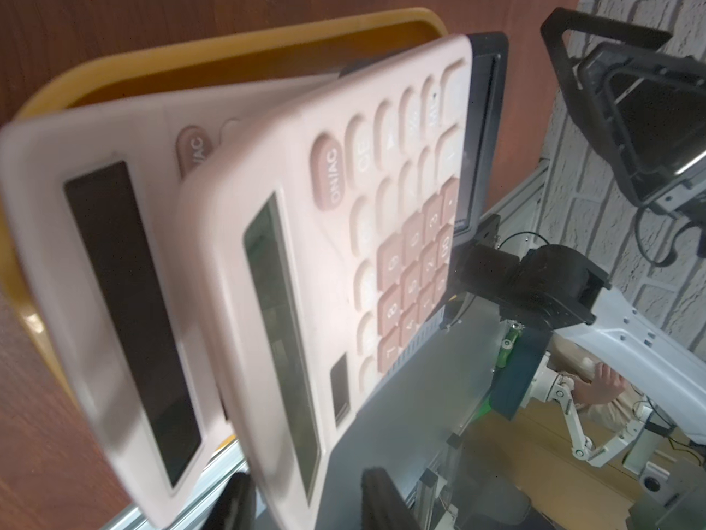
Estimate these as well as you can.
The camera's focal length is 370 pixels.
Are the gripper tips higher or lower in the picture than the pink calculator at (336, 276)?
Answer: lower
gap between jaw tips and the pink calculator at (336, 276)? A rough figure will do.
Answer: 2 inches
